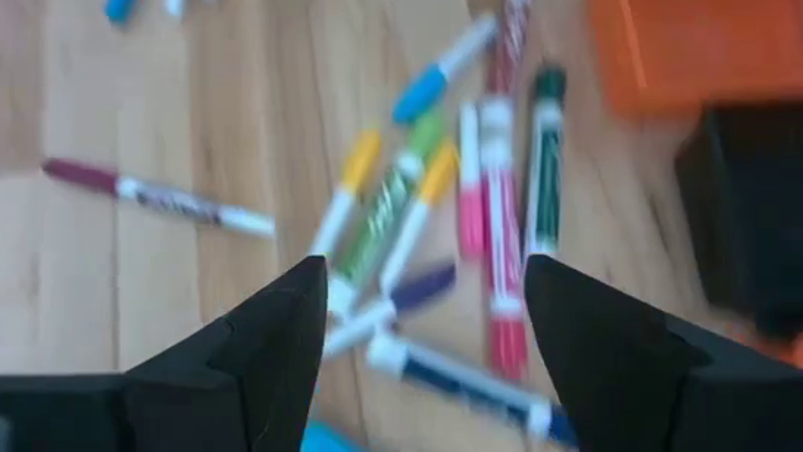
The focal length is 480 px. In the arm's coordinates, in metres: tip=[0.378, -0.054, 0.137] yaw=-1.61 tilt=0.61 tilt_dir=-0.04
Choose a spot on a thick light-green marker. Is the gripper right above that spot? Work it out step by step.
Thick light-green marker: pixel (355, 268)
Where the gripper would land: (401, 294)
Error right in the image ~ -0.023 m
Error up in the image ~ 0.012 m
Image right, in the arm's axes = (cos(yaw), sin(yaw)) = (cos(-1.61), sin(-1.61)) = (-0.039, -0.999)
Image up, in the arm's axes = (-sin(yaw), cos(yaw)) = (0.999, -0.039)
Move = error right * image right + error up * image up = -0.023 * (-0.039, -0.999) + 0.012 * (0.999, -0.039) = (0.013, 0.023) m
New position = tip + move = (0.378, -0.054) + (0.013, 0.023) = (0.391, -0.031) m
Distance to move = sqrt(0.013**2 + 0.023**2) = 0.026 m
Lined up (within 0.02 m)? 0.026 >= 0.02, so no
